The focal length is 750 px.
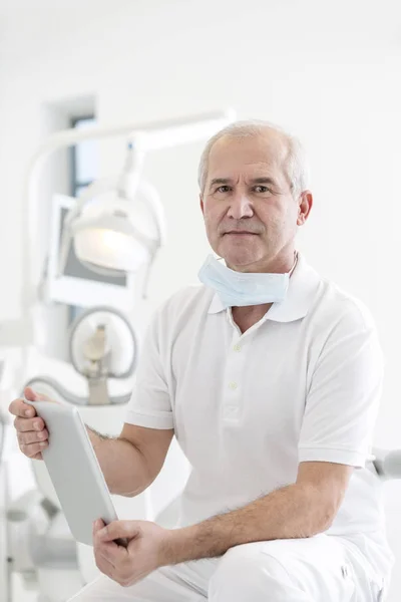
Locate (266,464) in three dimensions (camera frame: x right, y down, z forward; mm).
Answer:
(124, 309, 1430)

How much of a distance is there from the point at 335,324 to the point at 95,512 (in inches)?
21.3

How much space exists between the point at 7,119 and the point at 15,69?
28cm

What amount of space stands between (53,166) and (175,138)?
1.89 metres

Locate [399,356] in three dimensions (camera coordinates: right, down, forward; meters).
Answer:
(0.76, 0.21, 2.88)

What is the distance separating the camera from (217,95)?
3.47m

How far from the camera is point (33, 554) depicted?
2.42 metres

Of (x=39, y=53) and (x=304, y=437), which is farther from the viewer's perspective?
(x=39, y=53)

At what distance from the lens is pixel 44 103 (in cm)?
408

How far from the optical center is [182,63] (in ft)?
11.8

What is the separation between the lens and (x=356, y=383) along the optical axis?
1.33 meters

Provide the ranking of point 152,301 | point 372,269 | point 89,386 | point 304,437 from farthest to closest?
point 152,301 → point 372,269 → point 89,386 → point 304,437

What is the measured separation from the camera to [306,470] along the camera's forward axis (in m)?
1.29

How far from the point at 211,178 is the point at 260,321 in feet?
1.00

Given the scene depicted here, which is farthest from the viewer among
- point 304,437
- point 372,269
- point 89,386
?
point 372,269

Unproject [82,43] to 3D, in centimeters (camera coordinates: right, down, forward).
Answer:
(-61, -133, 391)

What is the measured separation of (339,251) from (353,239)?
0.08 meters

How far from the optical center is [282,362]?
143 centimetres

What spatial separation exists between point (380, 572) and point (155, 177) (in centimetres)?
251

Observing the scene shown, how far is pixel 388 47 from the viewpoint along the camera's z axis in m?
3.04

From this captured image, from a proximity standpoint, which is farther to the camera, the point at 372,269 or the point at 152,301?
the point at 152,301

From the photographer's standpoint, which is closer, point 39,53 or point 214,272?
point 214,272

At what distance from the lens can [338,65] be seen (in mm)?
3143
